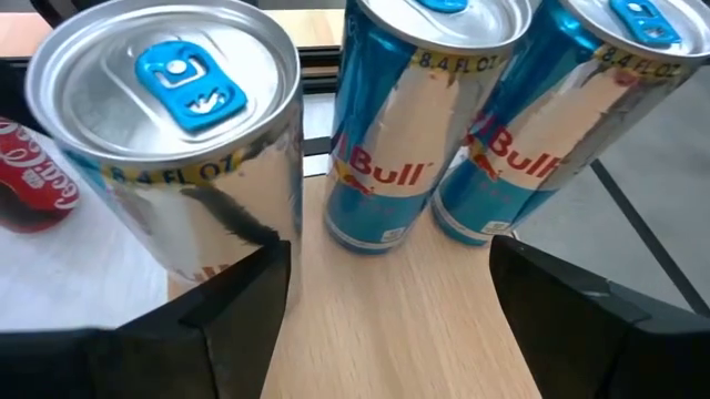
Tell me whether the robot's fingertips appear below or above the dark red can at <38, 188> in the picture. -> below
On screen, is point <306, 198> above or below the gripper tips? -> above
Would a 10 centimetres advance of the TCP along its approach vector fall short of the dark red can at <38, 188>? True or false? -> true
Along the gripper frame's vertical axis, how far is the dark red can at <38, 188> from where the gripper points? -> 4.1 centimetres down
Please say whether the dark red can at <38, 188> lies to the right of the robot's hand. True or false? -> false
